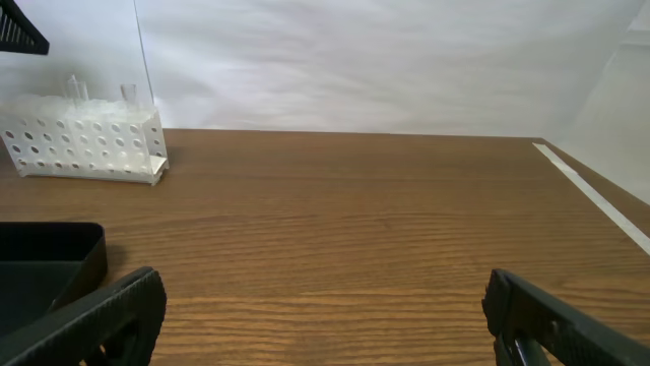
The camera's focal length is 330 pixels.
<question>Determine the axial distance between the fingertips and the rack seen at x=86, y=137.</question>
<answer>28.8 cm</answer>
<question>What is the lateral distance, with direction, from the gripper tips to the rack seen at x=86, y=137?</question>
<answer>31.6 cm left</answer>
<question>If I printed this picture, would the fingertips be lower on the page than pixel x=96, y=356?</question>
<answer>no</answer>
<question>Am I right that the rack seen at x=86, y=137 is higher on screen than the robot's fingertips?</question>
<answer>yes</answer>
